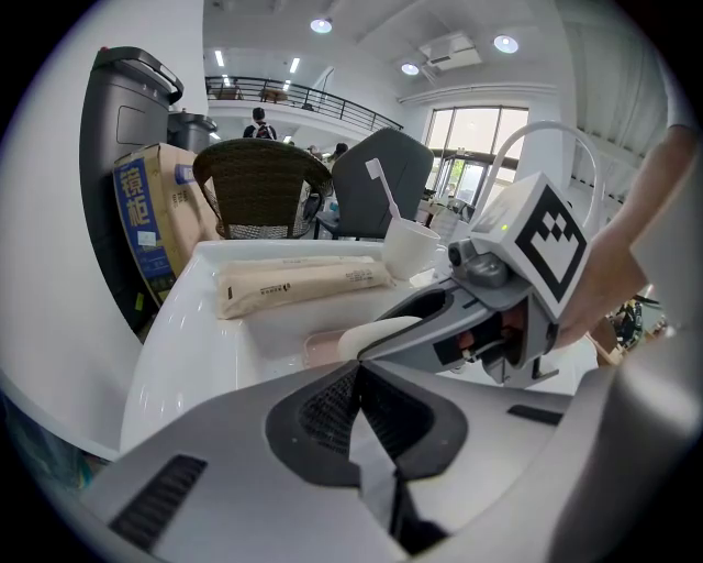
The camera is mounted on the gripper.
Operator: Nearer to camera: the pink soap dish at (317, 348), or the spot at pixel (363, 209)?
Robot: The pink soap dish at (317, 348).
